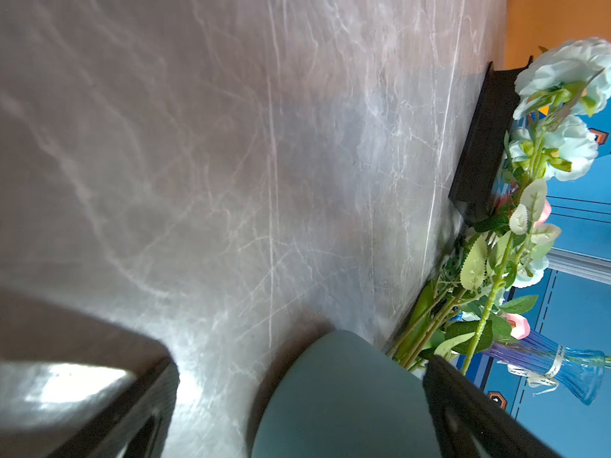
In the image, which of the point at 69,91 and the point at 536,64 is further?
the point at 536,64

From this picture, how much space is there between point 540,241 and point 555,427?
27.53 inches

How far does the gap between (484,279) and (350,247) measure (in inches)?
7.74

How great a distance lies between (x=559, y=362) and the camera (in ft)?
1.68

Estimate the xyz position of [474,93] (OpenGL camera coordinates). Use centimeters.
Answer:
(18.9, 14.3, -28.7)

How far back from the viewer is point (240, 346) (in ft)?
0.39

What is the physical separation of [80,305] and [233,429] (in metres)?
0.10

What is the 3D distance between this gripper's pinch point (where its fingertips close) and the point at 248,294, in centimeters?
3.8

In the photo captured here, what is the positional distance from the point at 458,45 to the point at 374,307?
0.22 meters

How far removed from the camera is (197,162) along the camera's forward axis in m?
0.09

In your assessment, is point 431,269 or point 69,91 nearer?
point 69,91

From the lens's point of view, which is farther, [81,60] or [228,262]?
[228,262]

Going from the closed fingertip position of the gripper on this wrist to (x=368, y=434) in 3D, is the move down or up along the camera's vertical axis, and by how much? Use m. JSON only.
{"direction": "down", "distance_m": 0.033}

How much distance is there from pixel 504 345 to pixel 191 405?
0.69 metres

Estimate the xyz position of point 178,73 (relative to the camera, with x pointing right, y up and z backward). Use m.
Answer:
(-0.038, 0.044, -0.075)

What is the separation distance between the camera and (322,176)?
5.26 inches

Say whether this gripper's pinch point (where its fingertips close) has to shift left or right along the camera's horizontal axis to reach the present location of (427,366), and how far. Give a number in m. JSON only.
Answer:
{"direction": "right", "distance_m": 0.048}

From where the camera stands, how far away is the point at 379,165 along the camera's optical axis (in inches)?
6.77

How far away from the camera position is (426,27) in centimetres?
17.5

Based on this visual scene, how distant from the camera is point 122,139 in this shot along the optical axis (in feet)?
0.23

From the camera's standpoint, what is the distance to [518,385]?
701 millimetres

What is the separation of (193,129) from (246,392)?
118 millimetres

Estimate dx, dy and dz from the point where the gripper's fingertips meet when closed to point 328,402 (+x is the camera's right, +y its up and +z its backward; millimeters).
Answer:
(12, -30, -30)

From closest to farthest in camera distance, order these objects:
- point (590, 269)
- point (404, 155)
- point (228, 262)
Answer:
point (228, 262), point (404, 155), point (590, 269)

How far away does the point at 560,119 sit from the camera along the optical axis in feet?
0.75

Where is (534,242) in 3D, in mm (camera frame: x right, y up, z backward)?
(223, -12, -251)

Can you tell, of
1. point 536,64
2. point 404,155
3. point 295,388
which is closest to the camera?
point 295,388
